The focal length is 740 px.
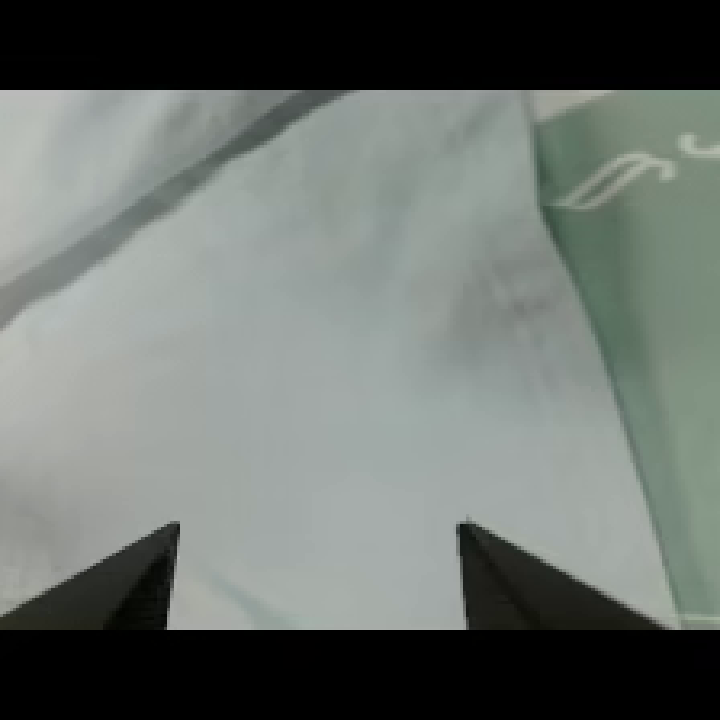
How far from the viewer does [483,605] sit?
0.176 meters

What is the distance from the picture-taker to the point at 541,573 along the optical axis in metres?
0.158

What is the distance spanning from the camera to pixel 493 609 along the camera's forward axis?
0.170m

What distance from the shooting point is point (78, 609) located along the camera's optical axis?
138 mm

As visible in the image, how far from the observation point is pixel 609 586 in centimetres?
21.7

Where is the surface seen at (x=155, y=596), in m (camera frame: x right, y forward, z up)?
(-0.037, 0.173, -0.046)

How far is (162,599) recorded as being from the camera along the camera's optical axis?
17.8 cm

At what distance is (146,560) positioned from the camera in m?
0.165

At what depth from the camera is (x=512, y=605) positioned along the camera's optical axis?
0.158 meters

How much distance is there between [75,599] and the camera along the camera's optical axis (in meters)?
0.142
